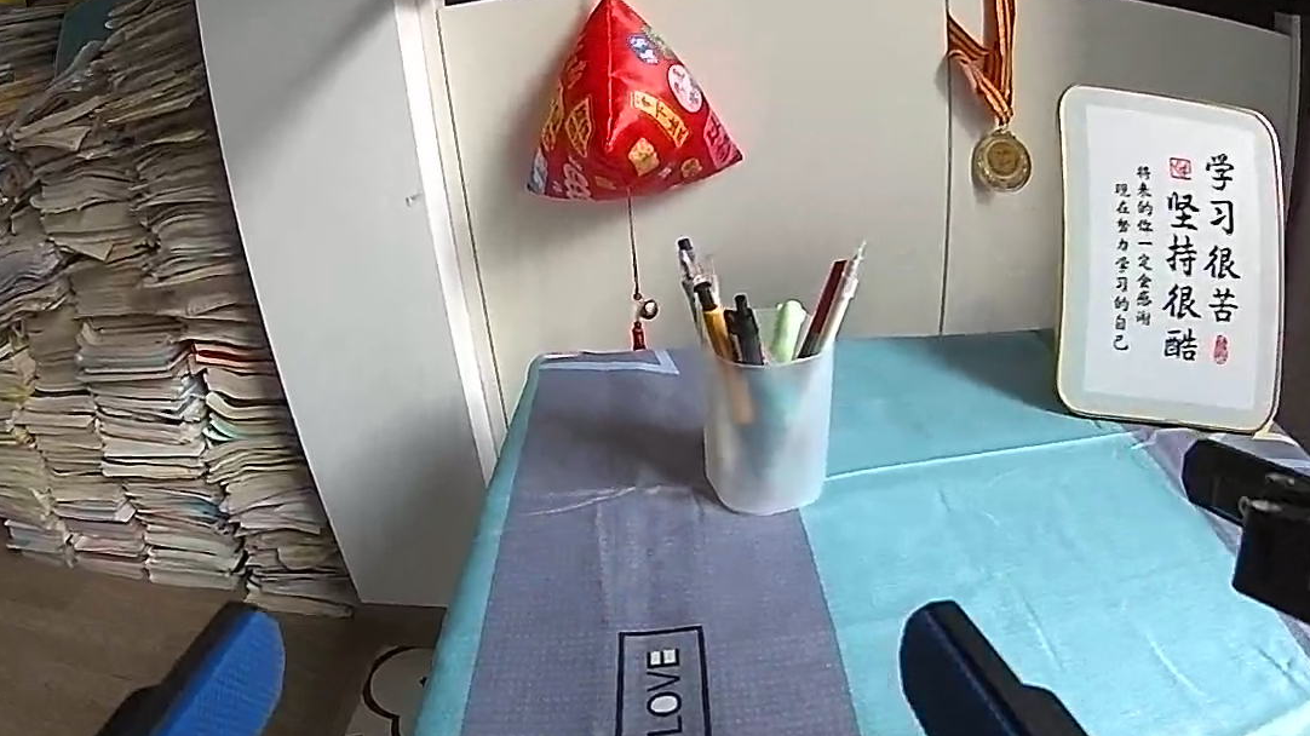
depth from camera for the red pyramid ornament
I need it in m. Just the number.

0.569

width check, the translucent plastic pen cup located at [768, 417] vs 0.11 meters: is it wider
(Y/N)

N

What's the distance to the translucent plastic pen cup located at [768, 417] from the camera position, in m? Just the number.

0.377

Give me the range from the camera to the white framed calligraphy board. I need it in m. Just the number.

0.399

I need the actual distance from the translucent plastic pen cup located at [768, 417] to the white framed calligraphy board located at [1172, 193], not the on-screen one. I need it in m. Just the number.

0.357

